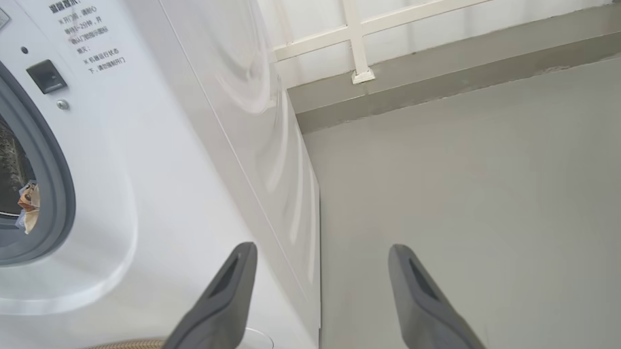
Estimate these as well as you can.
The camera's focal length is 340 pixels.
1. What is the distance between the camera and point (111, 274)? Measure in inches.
15 in.
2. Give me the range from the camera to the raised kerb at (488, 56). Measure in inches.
37 in.
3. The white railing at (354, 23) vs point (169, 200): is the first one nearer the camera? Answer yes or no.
No.
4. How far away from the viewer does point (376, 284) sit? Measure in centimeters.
55 cm.
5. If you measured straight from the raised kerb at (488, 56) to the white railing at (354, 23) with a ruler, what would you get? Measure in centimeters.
38 cm.
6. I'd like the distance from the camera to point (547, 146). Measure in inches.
27 in.
